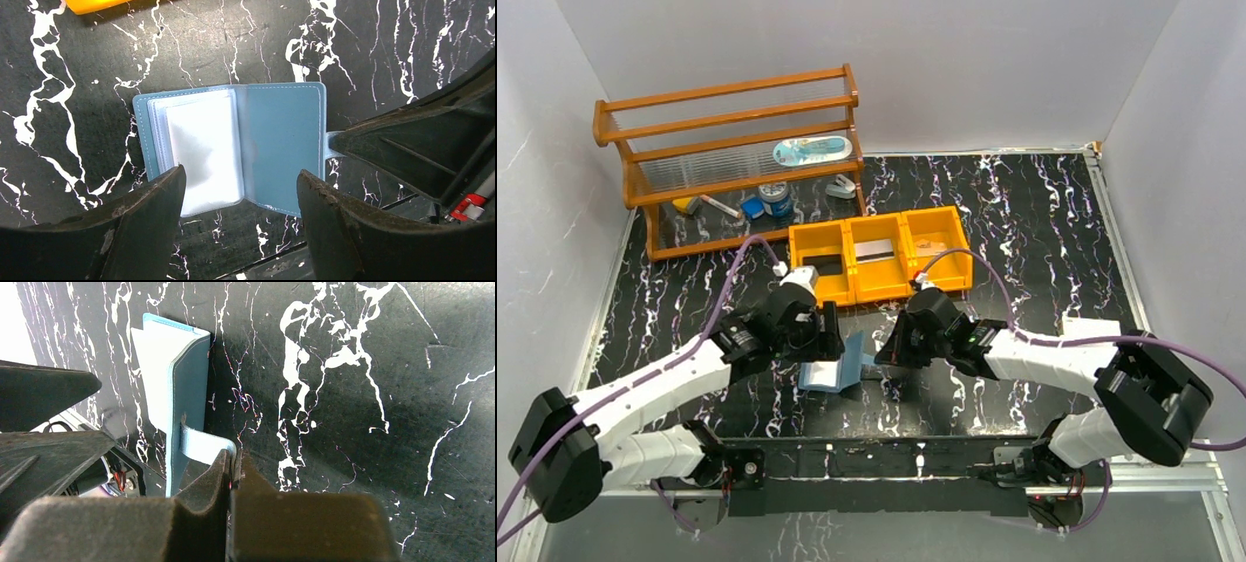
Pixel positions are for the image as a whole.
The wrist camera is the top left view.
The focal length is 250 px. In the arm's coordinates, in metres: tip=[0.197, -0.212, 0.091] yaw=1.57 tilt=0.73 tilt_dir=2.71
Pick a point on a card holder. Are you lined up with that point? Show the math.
Card holder: at (281, 140)
Where the gripper would land if it went straight down: (214, 149)
Gap right in the picture ≈ 0.042 m
Gap up in the picture ≈ 0.011 m
Picture right, in the arm's axes = (cos(yaw), sin(yaw)) = (cos(1.57), sin(1.57)) = (0.001, 1.000)
Picture up, in the arm's axes = (-sin(yaw), cos(yaw)) = (-1.000, 0.001)
Move = gap right × picture right + gap up × picture up = 0.042 × (0.001, 1.000) + 0.011 × (-1.000, 0.001) = (-0.011, 0.042) m
New position = tip + move = (0.197, -0.212) + (-0.011, 0.042) = (0.186, -0.170) m
Distance to move = √((-0.011)² + 0.042²) = 0.043 m
Lined up (within 0.02 m)? 0.043 ≥ 0.02, so no
